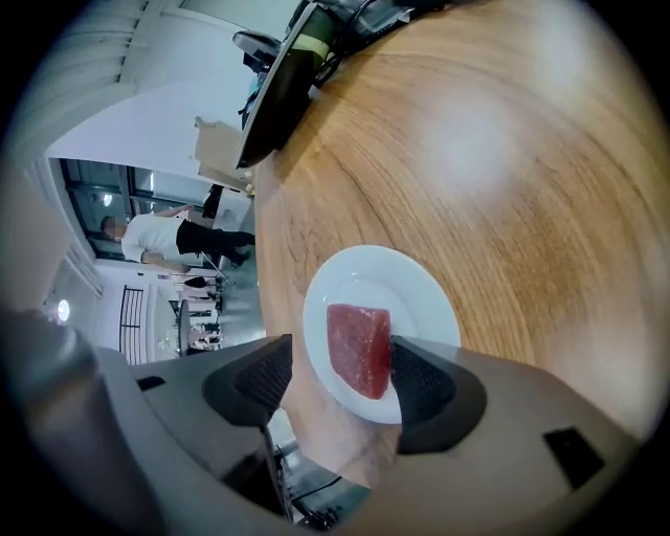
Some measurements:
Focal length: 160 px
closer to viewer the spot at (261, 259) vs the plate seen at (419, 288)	plate seen at (419, 288)
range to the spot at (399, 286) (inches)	4
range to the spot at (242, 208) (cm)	254
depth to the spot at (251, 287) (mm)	2147
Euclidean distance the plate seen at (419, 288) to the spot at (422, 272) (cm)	1
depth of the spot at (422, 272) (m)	0.10
